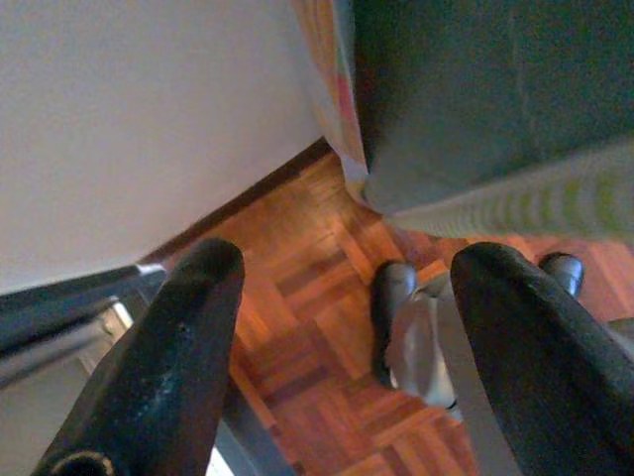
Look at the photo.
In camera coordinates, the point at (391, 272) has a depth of 64 cm.
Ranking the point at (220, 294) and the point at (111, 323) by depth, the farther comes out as the point at (111, 323).
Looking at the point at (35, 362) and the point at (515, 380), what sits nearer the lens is the point at (515, 380).
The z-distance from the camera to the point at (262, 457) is 70 cm.
